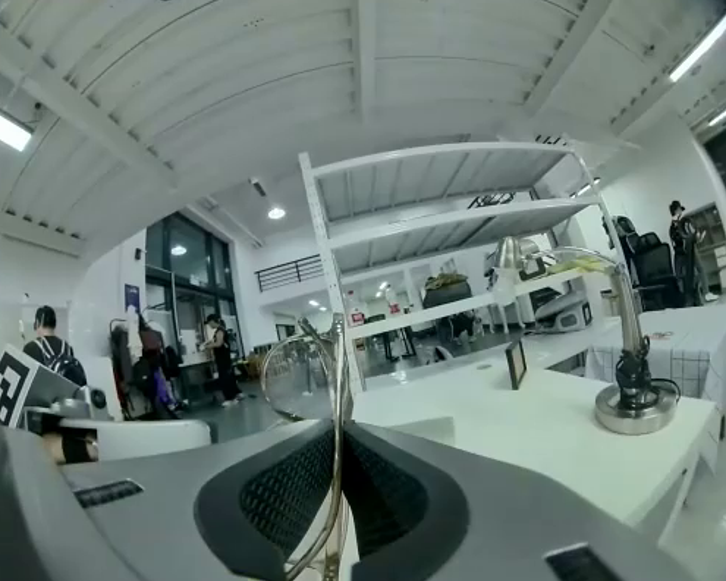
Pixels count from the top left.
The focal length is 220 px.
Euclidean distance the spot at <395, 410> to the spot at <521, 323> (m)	3.75
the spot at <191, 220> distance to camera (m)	4.74
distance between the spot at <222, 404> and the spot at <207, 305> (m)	2.90
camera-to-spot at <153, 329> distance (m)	2.36
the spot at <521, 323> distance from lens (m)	3.32
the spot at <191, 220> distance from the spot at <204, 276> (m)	1.57
